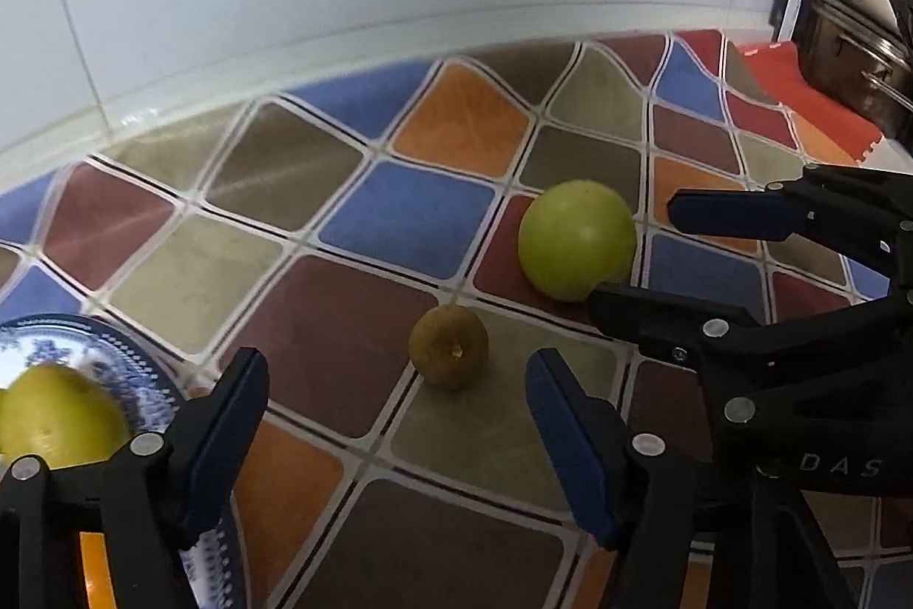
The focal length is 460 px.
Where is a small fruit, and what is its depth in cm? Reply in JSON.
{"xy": [448, 347], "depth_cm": 14.5}
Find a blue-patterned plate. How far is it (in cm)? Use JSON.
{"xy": [158, 386], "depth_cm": 14.3}
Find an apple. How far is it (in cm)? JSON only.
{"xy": [576, 240], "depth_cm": 16.0}
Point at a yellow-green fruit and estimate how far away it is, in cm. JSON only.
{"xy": [58, 427], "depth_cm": 10.0}
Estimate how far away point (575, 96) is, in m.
0.28
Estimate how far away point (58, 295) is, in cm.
19.2
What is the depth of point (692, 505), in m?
0.06
